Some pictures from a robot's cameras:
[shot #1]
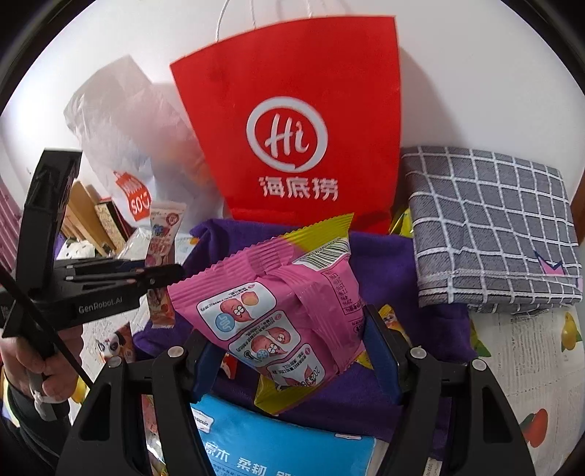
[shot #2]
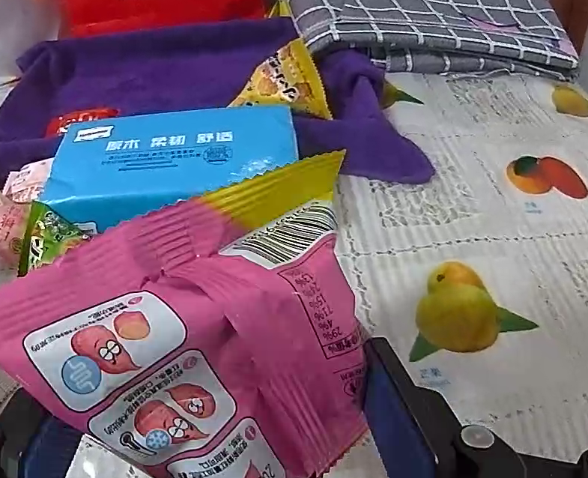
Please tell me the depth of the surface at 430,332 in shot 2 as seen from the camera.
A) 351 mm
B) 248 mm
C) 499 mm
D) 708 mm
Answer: B
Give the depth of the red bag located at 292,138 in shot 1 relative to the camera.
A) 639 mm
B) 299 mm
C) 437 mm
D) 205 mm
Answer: D
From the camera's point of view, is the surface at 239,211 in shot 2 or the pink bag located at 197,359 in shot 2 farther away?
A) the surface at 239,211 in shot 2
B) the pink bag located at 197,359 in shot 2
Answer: A
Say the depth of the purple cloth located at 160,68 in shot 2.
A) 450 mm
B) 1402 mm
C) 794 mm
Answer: A
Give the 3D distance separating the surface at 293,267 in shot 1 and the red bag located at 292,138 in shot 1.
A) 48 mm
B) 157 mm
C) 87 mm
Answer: B
